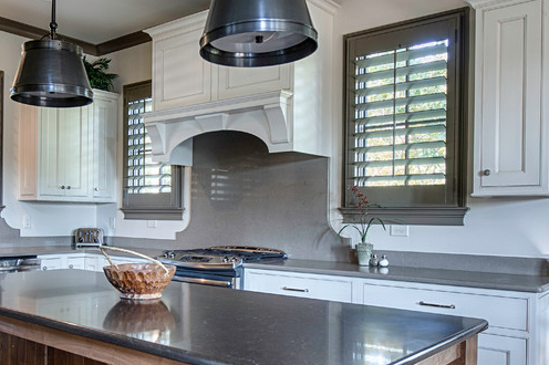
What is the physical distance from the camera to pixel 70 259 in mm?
4733

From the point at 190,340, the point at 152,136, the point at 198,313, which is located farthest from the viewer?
the point at 152,136

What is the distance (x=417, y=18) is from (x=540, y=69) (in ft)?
3.02

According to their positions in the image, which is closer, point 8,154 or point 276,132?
point 276,132

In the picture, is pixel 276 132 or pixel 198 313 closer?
pixel 198 313

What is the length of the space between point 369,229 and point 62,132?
2.89m

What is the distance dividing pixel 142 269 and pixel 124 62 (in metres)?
3.92

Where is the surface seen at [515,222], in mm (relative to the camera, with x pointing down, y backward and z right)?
(248, -3533, 1359)

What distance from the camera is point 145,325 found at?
1619 mm

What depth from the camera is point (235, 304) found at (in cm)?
208

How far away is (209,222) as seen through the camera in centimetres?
475

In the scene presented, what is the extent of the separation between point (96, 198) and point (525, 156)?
3.63m

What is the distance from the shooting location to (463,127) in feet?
12.1

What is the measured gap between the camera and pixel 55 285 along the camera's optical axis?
2.39m

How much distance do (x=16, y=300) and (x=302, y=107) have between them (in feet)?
7.98

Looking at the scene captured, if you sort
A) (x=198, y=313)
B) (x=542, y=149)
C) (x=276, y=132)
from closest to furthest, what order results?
1. (x=198, y=313)
2. (x=542, y=149)
3. (x=276, y=132)

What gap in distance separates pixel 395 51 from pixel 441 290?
1.64 metres

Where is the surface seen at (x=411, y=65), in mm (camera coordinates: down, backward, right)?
(-734, -3888, 843)

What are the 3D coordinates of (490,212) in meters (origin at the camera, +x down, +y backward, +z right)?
(0.19, -3.60, 1.25)

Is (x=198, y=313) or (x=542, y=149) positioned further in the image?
(x=542, y=149)

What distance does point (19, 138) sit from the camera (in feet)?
16.2

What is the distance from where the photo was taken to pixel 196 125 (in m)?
4.31

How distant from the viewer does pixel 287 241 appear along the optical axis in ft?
14.0
